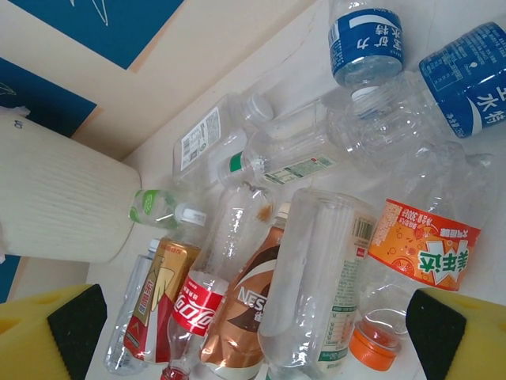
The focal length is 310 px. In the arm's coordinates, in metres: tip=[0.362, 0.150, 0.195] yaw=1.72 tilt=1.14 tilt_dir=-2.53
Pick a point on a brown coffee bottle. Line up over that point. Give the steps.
Brown coffee bottle: at (246, 317)
Where the gripper would land: (409, 325)
Error right in the picture ~ -0.133 m
Error up in the picture ~ 0.011 m
Picture right, in the arm's axes = (cos(yaw), sin(yaw)) = (cos(1.72), sin(1.72)) = (-0.149, 0.989)
Picture up, in the arm's axes = (-sin(yaw), cos(yaw)) = (-0.989, -0.149)
Move = error right * picture right + error up * picture up = -0.133 * (-0.149, 0.989) + 0.011 * (-0.989, -0.149) = (0.009, -0.133) m
New position = tip + move = (0.362, 0.150) + (0.009, -0.133) = (0.371, 0.017) m
Length of the move = sqrt(0.009**2 + (-0.133)**2) = 0.133 m
Lined up before moving (within 0.02 m)? 0.133 >= 0.02, so no
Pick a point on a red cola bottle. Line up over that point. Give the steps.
Red cola bottle: at (194, 304)
Where the gripper would land: (409, 325)
Error right in the picture ~ -0.201 m
Error up in the picture ~ 0.027 m
Picture right, in the arm's axes = (cos(yaw), sin(yaw)) = (cos(1.72), sin(1.72)) = (-0.149, 0.989)
Picture up, in the arm's axes = (-sin(yaw), cos(yaw)) = (-0.989, -0.149)
Move = error right * picture right + error up * picture up = -0.201 * (-0.149, 0.989) + 0.027 * (-0.989, -0.149) = (0.003, -0.203) m
New position = tip + move = (0.362, 0.150) + (0.003, -0.203) = (0.365, -0.053) m
Length of the move = sqrt(0.003**2 + (-0.203)**2) = 0.203 m
Lined up before moving (within 0.02 m)? 0.203 >= 0.02, so no
